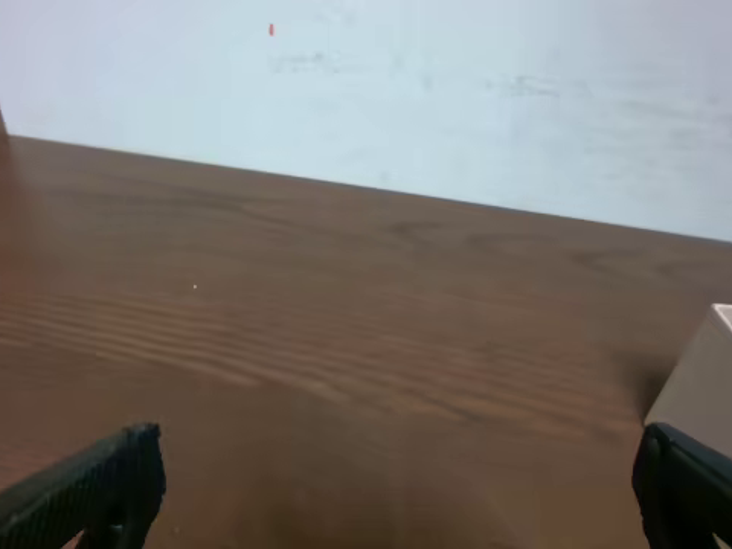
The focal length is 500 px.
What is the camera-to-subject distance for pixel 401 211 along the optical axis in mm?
568

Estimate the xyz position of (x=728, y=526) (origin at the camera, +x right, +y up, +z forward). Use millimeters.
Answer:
(54, -38, 70)

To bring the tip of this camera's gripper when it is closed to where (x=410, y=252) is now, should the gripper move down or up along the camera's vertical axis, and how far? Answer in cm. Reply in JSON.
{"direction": "up", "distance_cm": 5.6}

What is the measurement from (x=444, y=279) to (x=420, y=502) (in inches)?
9.00

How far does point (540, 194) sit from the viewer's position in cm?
58.6

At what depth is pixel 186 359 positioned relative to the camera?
1.130 feet

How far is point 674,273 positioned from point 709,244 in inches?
4.68

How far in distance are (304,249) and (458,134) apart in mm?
229

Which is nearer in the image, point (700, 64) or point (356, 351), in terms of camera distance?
point (356, 351)

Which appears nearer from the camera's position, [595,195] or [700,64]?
[700,64]

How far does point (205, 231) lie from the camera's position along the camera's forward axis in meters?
0.492

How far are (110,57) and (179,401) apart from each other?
463 millimetres

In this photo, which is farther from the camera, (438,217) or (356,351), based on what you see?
(438,217)

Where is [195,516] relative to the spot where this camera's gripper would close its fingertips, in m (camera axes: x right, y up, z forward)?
(-0.090, -0.088, 0.157)

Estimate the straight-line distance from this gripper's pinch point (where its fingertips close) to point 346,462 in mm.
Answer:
204

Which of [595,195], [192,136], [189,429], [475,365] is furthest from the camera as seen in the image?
[192,136]

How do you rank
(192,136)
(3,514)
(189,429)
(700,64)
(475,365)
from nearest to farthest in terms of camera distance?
(3,514) → (189,429) → (475,365) → (700,64) → (192,136)

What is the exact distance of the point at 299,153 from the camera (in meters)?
0.607

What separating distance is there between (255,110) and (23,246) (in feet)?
0.913

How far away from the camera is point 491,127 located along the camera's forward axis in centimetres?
55.3

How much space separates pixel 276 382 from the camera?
333 mm

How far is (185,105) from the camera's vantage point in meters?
0.599

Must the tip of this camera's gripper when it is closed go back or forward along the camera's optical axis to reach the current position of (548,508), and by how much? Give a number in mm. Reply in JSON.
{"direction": "forward", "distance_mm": 174}

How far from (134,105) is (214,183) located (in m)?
0.143

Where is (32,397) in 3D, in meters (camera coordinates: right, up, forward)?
(-0.200, -0.074, 0.306)

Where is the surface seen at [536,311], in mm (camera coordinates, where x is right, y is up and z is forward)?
(149, -33, 427)

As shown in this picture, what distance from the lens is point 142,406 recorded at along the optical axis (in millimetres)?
308
